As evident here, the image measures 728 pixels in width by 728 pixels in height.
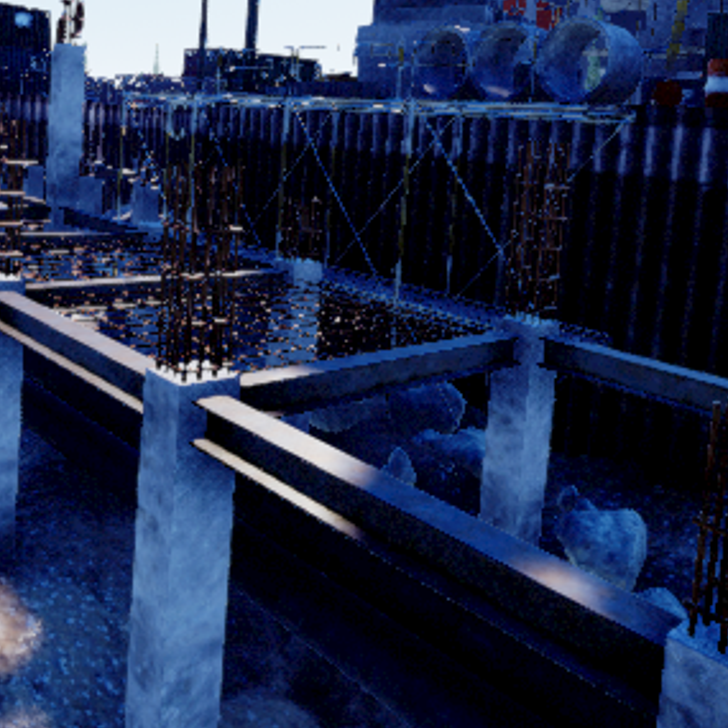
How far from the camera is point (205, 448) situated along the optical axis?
7216mm

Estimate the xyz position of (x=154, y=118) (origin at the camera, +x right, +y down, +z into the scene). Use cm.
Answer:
(-1361, -1625, 5215)

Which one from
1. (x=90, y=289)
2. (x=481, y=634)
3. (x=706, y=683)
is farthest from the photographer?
(x=90, y=289)

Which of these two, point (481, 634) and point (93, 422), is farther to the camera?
point (93, 422)

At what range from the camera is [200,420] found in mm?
7348

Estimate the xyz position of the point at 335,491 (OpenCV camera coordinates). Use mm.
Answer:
(-180, 849, 6174)

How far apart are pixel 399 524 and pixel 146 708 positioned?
3732mm

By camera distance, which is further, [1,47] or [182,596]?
[1,47]

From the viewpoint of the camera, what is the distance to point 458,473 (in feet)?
48.0

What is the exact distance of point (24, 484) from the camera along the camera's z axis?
14.5 metres

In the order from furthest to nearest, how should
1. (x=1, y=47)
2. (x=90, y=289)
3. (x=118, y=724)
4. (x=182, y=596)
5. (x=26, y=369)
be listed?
(x=1, y=47) > (x=26, y=369) > (x=90, y=289) > (x=118, y=724) > (x=182, y=596)

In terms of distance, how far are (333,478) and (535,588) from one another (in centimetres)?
178

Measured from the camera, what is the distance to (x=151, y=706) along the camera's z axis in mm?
8011

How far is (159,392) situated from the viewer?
738 centimetres

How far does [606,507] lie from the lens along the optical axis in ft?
45.9

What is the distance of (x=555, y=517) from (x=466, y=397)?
4.47 metres

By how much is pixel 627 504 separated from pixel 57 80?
1662 cm

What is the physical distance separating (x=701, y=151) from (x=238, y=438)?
9.63 metres

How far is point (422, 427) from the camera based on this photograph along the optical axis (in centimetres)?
1593

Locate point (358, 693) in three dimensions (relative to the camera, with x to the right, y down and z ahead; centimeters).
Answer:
(-1, 412, 1170)

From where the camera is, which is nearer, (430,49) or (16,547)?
(16,547)

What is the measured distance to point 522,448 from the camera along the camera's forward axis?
35.6ft

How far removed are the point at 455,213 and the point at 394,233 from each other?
2145 millimetres
